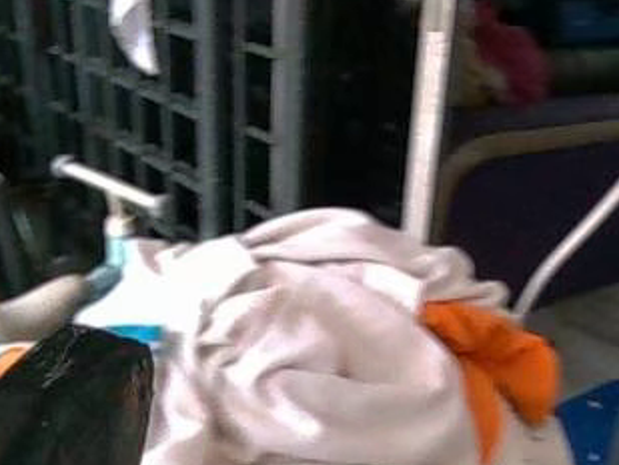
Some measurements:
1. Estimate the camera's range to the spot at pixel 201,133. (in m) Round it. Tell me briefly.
The camera is 1.31 meters from the spot at pixel 201,133.
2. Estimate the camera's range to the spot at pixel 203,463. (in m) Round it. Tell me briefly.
The camera is 0.28 meters from the spot at pixel 203,463.
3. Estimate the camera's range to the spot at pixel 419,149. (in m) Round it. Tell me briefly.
The camera is 1.16 meters from the spot at pixel 419,149.
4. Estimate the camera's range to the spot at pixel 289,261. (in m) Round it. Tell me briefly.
The camera is 0.37 meters from the spot at pixel 289,261.
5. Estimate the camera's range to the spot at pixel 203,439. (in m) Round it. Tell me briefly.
The camera is 0.28 meters from the spot at pixel 203,439.
